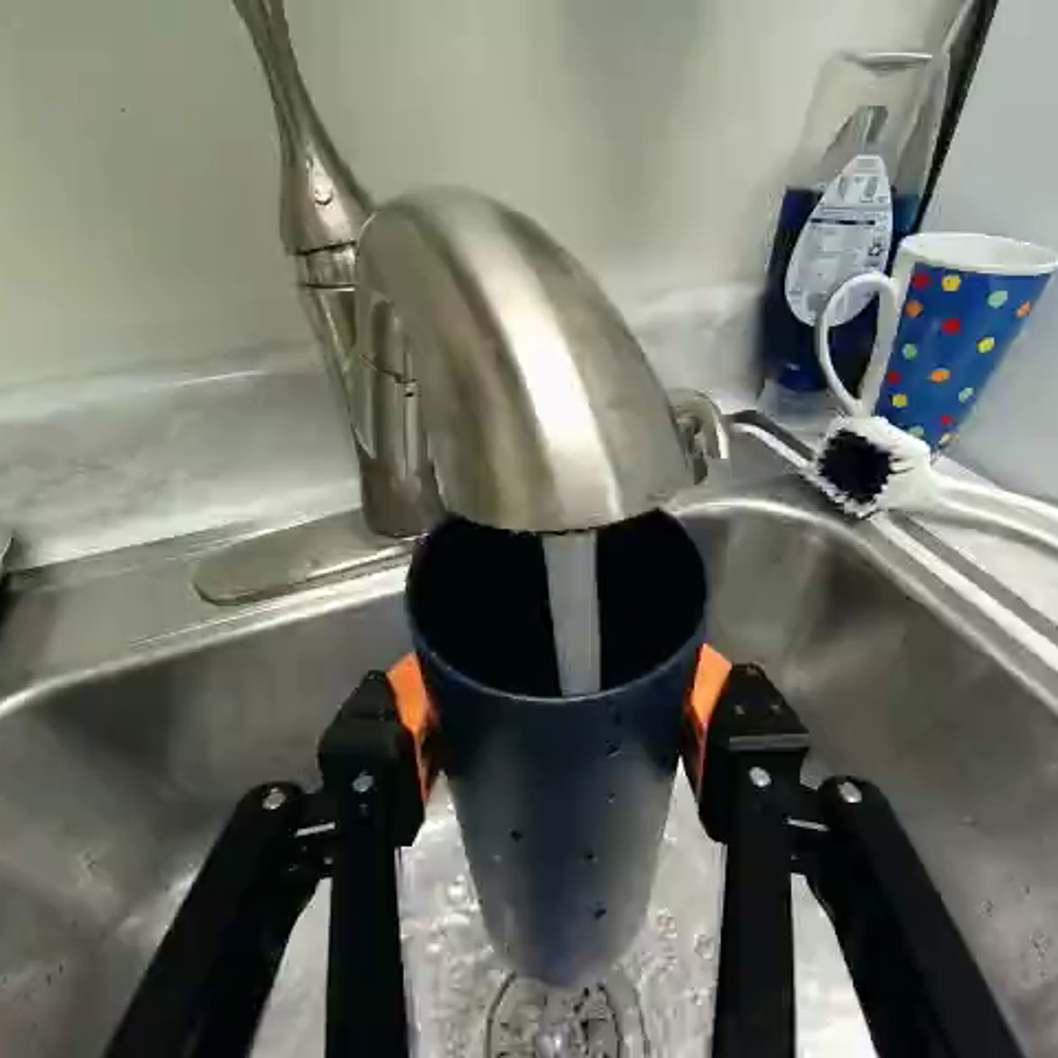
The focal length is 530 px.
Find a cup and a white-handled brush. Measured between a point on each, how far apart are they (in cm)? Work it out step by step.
Cup: at (964, 292), depth ≈ 31.4 cm
White-handled brush: at (871, 468), depth ≈ 34.1 cm
Gap in the image plane ≈ 11.0 cm
Depth gap = 34.1 − 31.4 = 2.7 cm
Total distance = √(gap in the image plane² + depth gap²) = √(11.0² + 2.7²) = 11.3 cm
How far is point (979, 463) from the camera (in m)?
0.401
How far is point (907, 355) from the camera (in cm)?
35.4
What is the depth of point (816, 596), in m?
0.380
